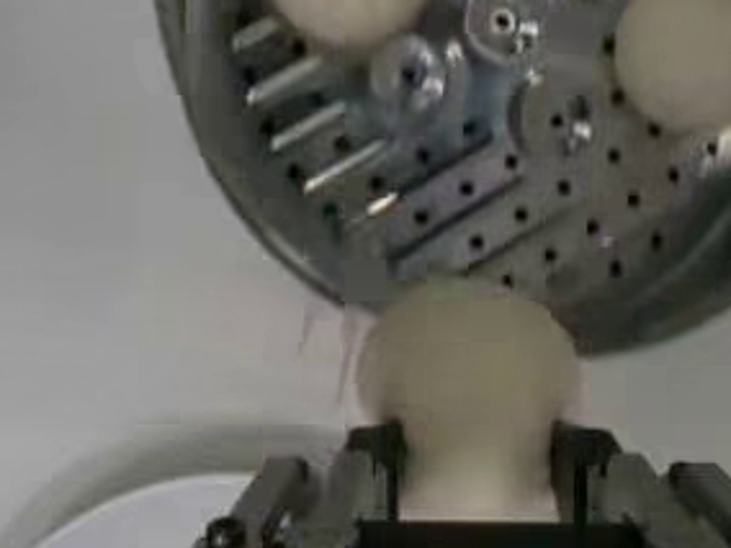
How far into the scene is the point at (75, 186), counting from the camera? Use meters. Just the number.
0.504
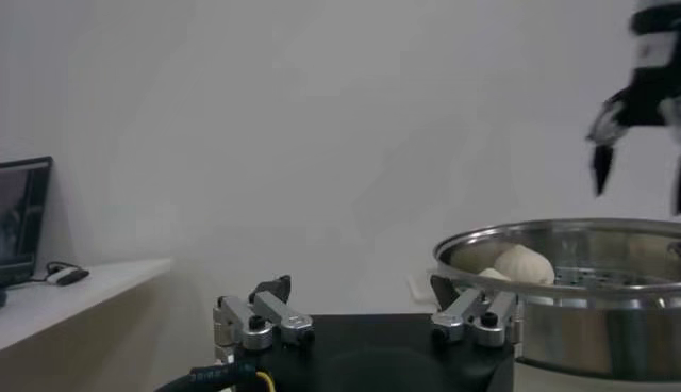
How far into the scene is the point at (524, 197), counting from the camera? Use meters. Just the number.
0.643
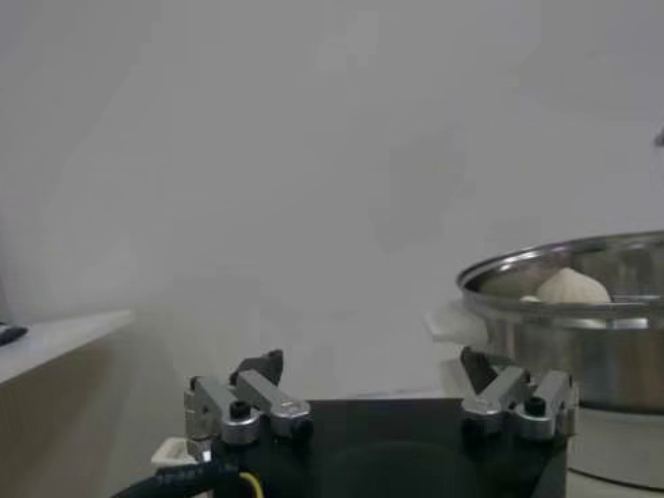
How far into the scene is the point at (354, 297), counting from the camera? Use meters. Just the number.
0.670
